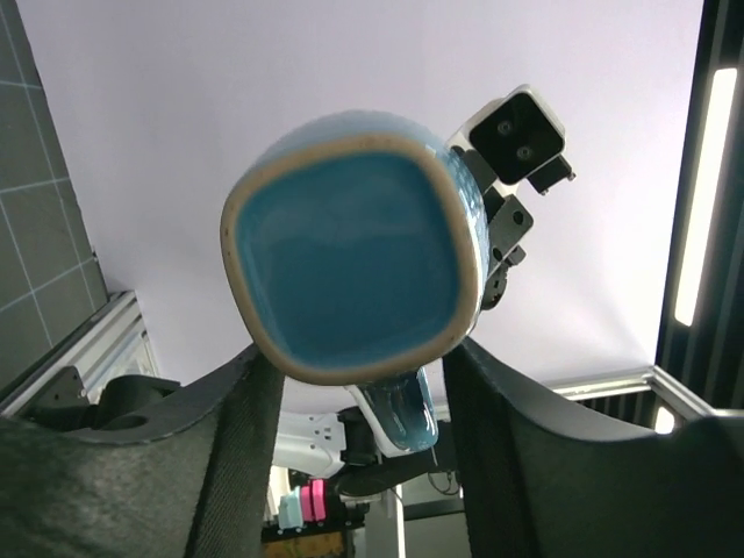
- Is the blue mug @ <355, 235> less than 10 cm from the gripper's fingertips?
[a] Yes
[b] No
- a
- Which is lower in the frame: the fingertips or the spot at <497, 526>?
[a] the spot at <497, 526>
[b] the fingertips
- a
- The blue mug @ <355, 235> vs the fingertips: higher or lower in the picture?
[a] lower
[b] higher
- b
